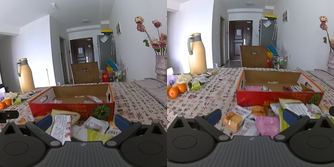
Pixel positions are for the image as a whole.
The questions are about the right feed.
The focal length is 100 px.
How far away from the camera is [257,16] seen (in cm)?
389.7

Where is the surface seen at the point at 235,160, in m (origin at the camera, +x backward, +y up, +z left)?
(-0.038, -0.040, 0.008)

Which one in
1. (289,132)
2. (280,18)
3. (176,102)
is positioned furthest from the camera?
(280,18)

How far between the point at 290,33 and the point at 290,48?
14.63 inches

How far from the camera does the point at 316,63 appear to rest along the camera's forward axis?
3.410 ft

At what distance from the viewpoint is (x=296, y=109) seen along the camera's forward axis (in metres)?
0.24

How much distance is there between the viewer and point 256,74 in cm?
50.5

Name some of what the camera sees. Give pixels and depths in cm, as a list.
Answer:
- pink sachet (267, 125): 21.5 cm
- orange cracker pack (231, 121): 24.2 cm
- desk (209, 97): 37.0 cm

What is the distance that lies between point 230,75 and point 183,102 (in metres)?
0.34

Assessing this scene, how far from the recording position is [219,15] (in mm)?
2653

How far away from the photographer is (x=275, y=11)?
8.677 feet

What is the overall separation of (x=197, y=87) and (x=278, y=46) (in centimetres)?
281.5

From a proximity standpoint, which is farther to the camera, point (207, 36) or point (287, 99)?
point (207, 36)

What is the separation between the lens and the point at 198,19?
2106 millimetres

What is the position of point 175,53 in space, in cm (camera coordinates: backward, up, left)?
(-246.2, 104.5, 260.9)

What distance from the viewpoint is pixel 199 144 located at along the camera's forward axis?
0.04 metres

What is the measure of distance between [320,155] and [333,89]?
64.0 centimetres

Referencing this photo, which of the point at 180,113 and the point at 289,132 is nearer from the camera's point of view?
the point at 289,132
